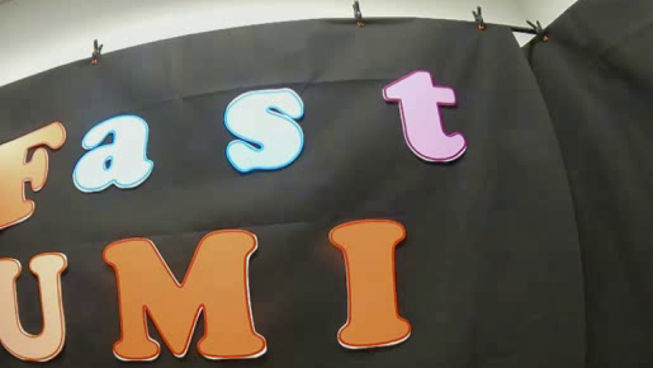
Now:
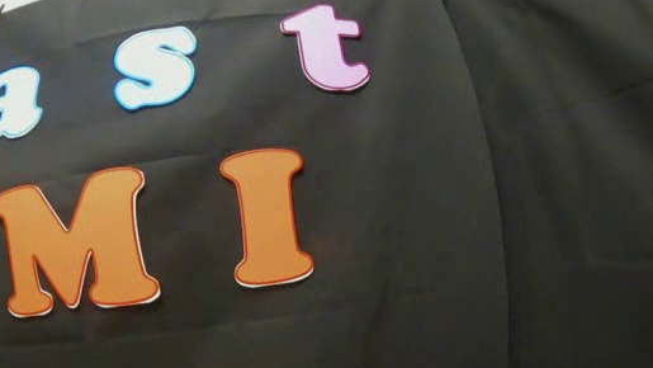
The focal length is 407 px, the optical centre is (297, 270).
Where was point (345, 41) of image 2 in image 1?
[443, 109]
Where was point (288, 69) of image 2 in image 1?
[391, 138]
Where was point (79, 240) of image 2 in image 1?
[191, 295]
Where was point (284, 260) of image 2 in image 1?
[384, 325]
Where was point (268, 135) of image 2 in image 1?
[373, 204]
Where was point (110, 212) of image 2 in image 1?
[223, 272]
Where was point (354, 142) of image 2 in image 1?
[452, 213]
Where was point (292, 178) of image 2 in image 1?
[395, 248]
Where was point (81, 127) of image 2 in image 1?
[194, 185]
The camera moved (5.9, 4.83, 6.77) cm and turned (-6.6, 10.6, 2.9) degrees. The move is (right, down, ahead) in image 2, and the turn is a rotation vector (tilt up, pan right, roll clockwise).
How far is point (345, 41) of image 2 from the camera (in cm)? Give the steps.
In image 1: (443, 109)
Lens distortion: too large to triangulate
Depth by eye ≈ 86.2 cm
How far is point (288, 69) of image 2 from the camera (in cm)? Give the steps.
In image 1: (391, 138)
Lens distortion: too large to triangulate
Depth by eye ≈ 83.3 cm
